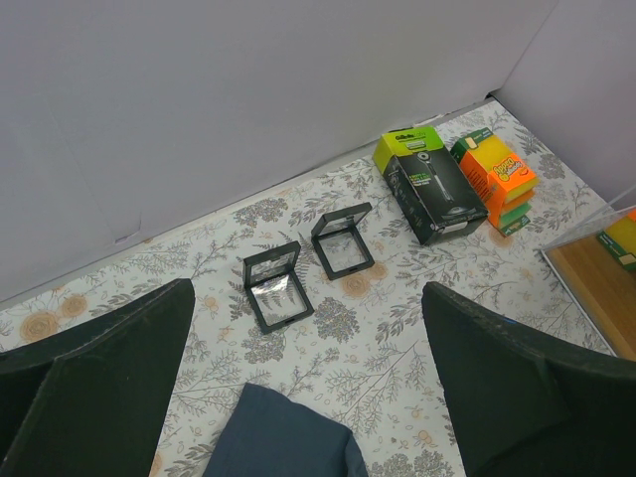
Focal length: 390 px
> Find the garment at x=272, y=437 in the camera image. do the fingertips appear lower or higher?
In the camera image, the fingertips appear higher than the garment at x=272, y=437.
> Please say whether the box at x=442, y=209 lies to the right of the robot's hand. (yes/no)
Yes.
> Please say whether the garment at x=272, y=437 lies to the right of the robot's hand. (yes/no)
No.
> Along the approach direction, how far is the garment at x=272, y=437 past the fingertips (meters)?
Close to 0.016 m.
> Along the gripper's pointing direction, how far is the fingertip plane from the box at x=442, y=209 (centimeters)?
About 26.1 cm.
